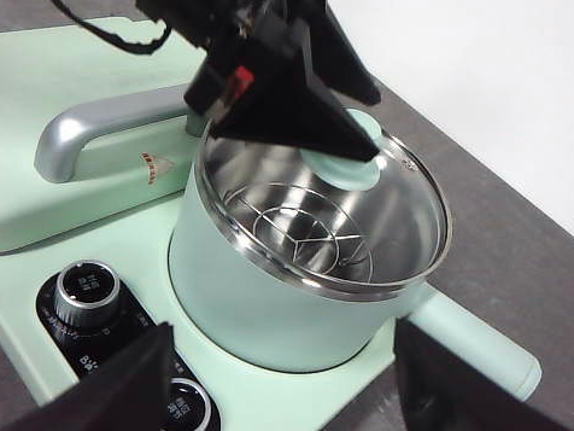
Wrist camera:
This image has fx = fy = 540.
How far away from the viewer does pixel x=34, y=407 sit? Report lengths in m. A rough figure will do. 0.32 meters
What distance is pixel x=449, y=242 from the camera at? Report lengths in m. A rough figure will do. 0.31 meters
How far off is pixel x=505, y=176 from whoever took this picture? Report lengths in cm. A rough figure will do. 67 centimeters
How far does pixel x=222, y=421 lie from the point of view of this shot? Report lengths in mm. 291 millimeters
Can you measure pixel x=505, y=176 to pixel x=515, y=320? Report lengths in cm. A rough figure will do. 23 centimeters
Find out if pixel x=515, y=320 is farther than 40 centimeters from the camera yes
